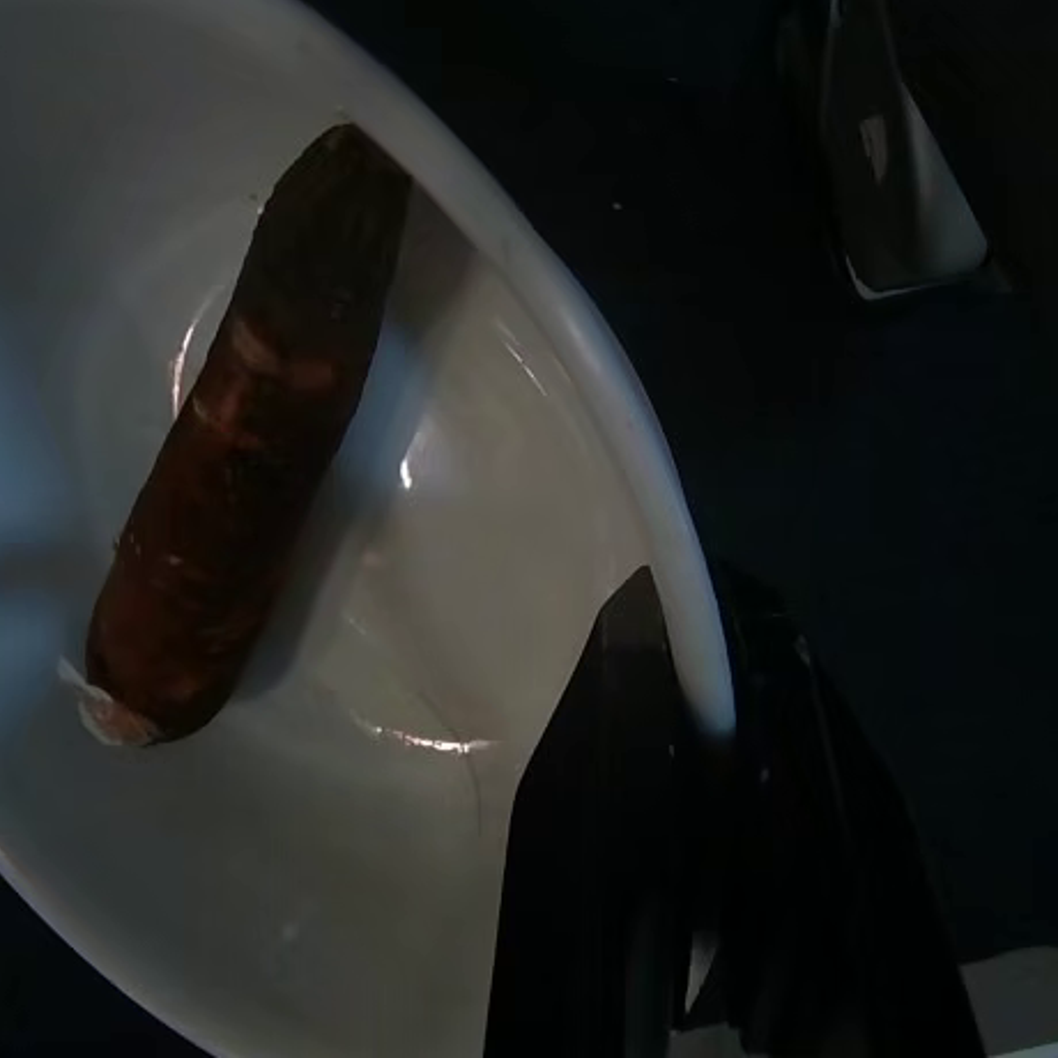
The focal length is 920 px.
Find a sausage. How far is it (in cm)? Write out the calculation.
Location: (203, 550)
Opposite edges: (180, 411), (323, 474)
Apparent span = √((323 − 180)² + (474 − 411)²) = 156 px
Real span ≈ 2.0 cm
Distance = focal length × real span / apparent span = 920 × 2.0 / 156 = 11.8 cm
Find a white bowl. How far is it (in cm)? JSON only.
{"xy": [281, 875], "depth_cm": 14.8}
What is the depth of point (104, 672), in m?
0.147
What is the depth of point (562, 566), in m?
0.123
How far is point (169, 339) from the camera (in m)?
0.140
